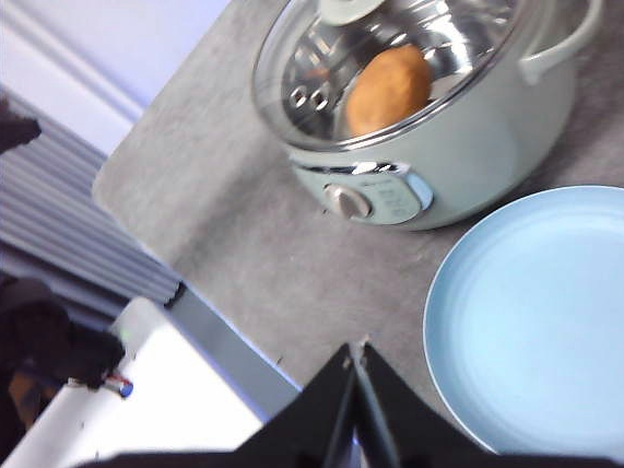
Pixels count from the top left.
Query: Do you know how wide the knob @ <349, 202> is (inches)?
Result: Probably around 1.6 inches.
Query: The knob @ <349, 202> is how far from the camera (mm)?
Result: That's 378 millimeters.
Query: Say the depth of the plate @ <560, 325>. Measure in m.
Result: Roughly 0.345 meters from the viewpoint.
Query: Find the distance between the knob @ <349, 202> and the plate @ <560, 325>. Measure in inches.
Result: The distance is about 6.9 inches.
